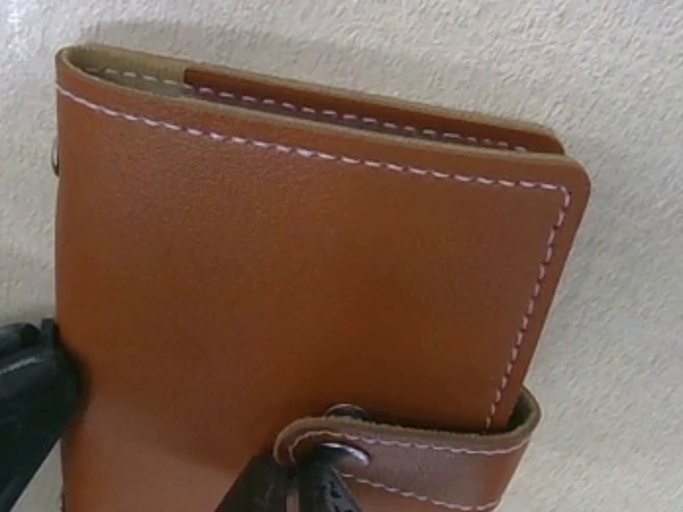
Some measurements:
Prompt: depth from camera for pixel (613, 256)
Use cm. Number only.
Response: 13.9

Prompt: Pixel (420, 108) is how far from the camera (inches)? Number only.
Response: 5.0

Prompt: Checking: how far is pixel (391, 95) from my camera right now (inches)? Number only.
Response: 5.1

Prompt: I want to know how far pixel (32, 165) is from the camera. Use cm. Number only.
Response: 13.8

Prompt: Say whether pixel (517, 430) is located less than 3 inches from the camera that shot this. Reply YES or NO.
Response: NO.

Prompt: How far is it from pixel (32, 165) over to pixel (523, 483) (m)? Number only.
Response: 0.107

